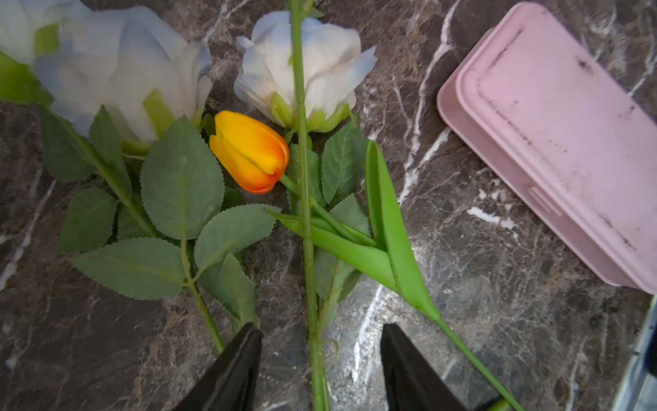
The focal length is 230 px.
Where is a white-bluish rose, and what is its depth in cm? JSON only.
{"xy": [306, 64], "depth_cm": 11.8}
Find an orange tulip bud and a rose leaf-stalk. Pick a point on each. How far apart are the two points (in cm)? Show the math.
Orange tulip bud: at (250, 150), depth ≈ 11.6 cm
Rose leaf-stalk: at (202, 306), depth ≈ 13.3 cm
Gap across the image ≈ 8.6 cm
Depth gap = 13.3 - 11.6 = 1.7 cm
Straight-line distance = sqrt(gap across the image^2 + depth gap^2) = sqrt(8.6^2 + 1.7^2) = 8.8 cm
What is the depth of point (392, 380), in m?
0.082
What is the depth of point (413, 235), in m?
0.171
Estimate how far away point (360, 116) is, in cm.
17.1
